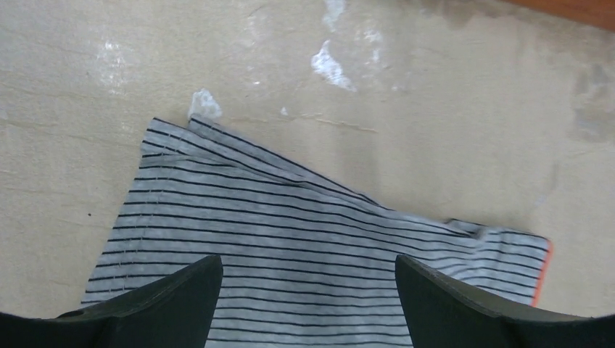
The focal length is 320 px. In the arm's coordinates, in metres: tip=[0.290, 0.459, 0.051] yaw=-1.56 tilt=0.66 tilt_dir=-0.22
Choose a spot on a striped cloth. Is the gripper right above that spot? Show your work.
Striped cloth: pixel (308, 242)
Spot straight below the gripper: (297, 236)
Gap right in the image ≈ 0.007 m
Gap up in the image ≈ -0.004 m
Image right, in the arm's axes = (cos(yaw), sin(yaw)) = (cos(-1.56), sin(-1.56)) = (0.011, -1.000)
Image up, in the arm's axes = (-sin(yaw), cos(yaw)) = (1.000, 0.011)
Move = gap right × image right + gap up × image up = 0.007 × (0.011, -1.000) + (-0.004) × (1.000, 0.011) = (-0.004, -0.007) m
Target = tip + move = (0.290, 0.459) + (-0.004, -0.007) = (0.286, 0.452) m
Length of the move = √((-0.004)² + (-0.007)²) = 0.008 m
Lined up (within 0.02 m)? 0.008 < 0.02, so yes
